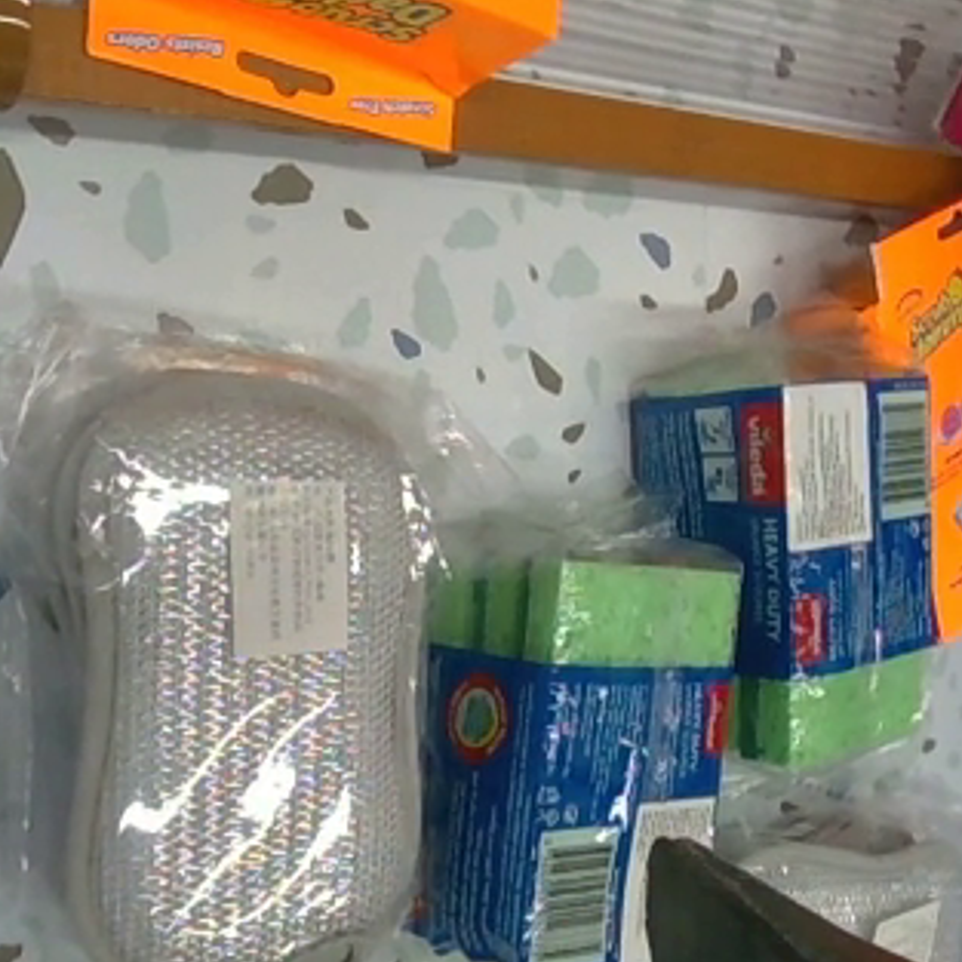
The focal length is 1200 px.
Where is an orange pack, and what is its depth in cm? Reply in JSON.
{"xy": [358, 19], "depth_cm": 28.3}
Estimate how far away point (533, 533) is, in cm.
38.1
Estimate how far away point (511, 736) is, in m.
0.321
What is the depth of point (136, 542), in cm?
25.7
